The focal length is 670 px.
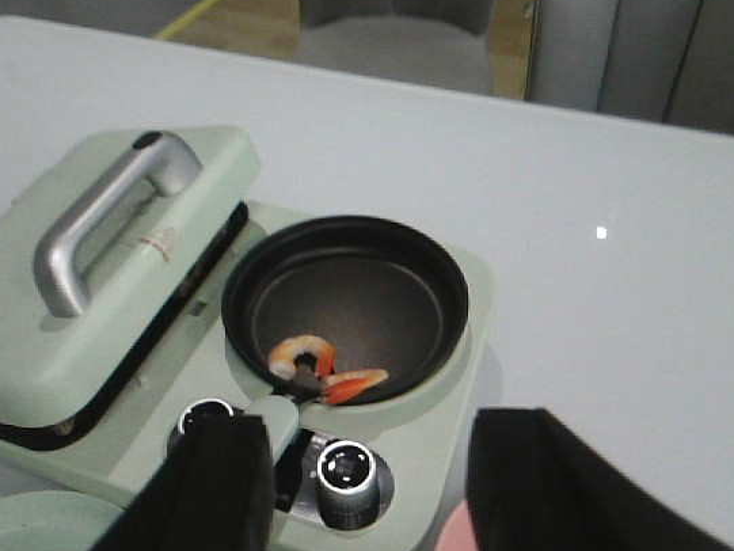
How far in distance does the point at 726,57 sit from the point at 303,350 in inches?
37.25

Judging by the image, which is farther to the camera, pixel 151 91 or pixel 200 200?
pixel 151 91

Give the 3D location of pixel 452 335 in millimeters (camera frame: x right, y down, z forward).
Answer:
(54, 38, 421)

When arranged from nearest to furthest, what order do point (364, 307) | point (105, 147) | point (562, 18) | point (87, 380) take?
1. point (87, 380)
2. point (364, 307)
3. point (105, 147)
4. point (562, 18)

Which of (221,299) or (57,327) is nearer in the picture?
(57,327)

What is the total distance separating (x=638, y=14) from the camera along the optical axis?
107.5 cm

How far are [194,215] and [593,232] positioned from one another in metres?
0.37

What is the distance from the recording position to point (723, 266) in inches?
22.93

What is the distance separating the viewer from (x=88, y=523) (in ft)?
1.30

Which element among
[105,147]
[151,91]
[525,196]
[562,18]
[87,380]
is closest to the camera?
[87,380]

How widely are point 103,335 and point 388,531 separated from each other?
0.19 metres

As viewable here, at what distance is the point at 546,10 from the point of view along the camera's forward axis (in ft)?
3.45

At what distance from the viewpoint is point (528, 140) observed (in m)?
0.73

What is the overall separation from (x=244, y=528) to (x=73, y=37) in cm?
99.1

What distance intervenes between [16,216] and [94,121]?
0.33m

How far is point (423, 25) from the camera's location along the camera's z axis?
1628 millimetres

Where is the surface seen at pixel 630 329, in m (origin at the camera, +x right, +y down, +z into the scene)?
(0.206, 0.042, 0.531)

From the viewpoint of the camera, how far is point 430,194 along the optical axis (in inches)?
26.04

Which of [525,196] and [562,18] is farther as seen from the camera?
[562,18]

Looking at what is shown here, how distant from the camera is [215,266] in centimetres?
50.0

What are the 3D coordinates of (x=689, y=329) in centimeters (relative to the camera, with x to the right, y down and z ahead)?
(25.2, 4.2, 53.0)

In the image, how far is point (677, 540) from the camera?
7.5 cm

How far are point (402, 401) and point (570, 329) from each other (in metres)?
0.19
